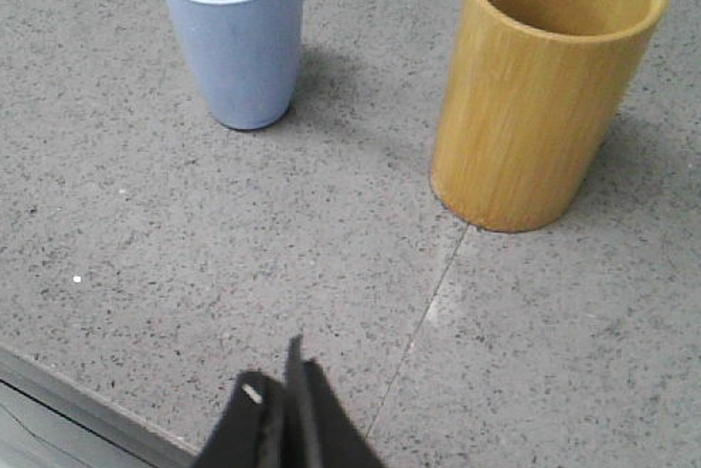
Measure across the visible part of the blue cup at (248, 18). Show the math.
Real size ≈ 6.9 cm
Edge pixels: (180, 41), (302, 1)
Size in the image = √((302 − 180)² + (41 − 1)²) = 128 px
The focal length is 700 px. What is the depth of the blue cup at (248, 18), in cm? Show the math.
Depth = focal length × real size ÷ size in the image = 700 × 6.9 ÷ 128 = 37.7 cm
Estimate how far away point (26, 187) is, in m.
0.427
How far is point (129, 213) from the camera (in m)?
0.410
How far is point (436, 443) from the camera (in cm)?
32.0
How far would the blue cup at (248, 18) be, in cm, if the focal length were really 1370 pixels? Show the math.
Depth = focal length × real size ÷ size in the image = 1370 × 6.9 ÷ 128 = 73.9 cm
